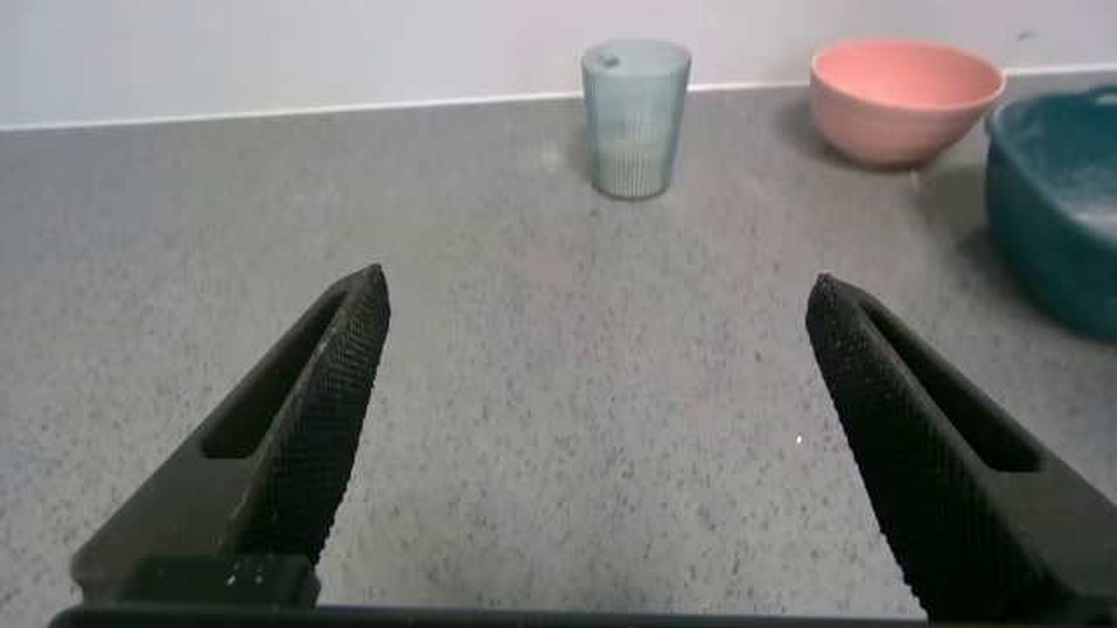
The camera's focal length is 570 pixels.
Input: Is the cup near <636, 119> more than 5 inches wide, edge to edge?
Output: No
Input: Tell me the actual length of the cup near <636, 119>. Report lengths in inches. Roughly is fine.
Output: 5 inches
